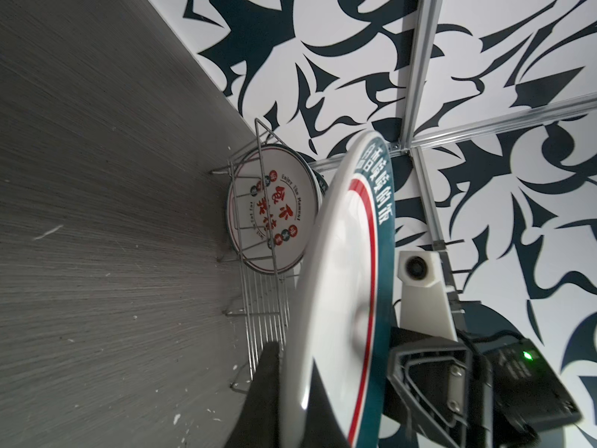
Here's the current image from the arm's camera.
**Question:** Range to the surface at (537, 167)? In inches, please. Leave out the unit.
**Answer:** 29.7

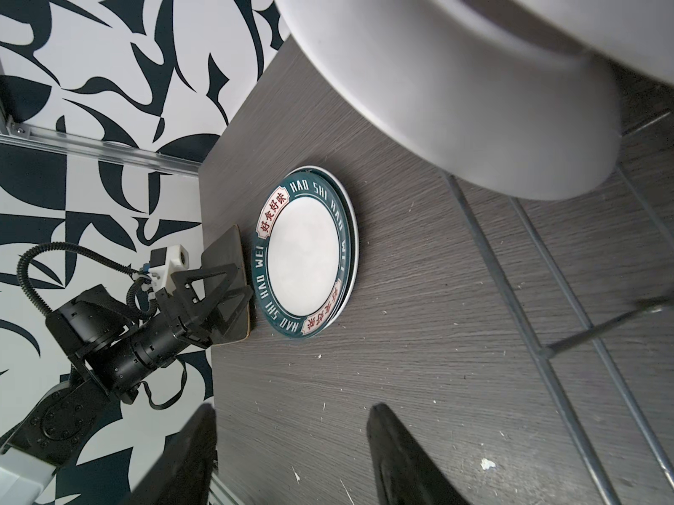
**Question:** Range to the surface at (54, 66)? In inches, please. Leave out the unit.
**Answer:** 16.4

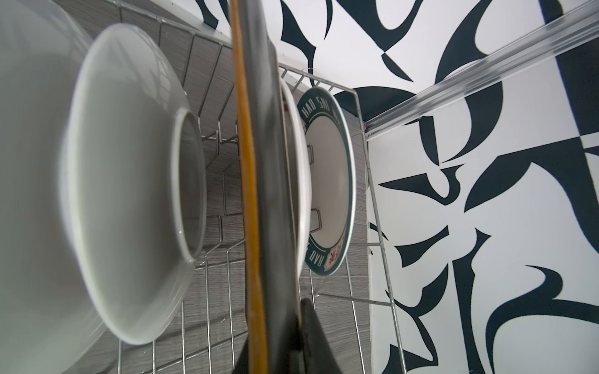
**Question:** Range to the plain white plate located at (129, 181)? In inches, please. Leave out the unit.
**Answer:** 3.8

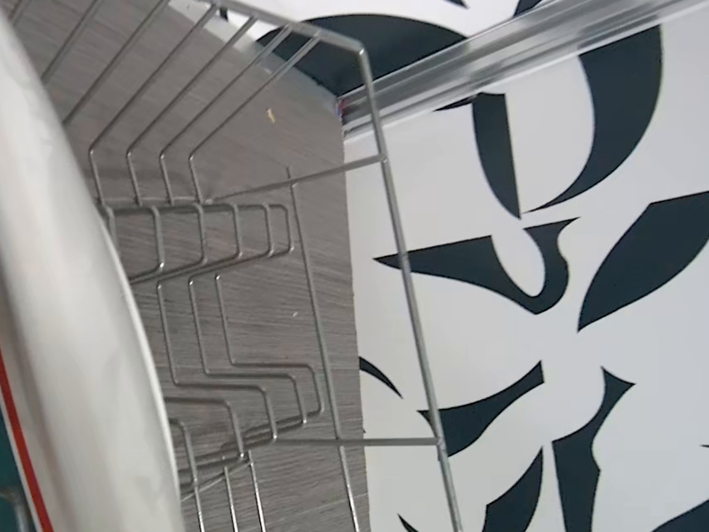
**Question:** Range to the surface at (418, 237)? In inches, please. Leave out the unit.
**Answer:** 22.8

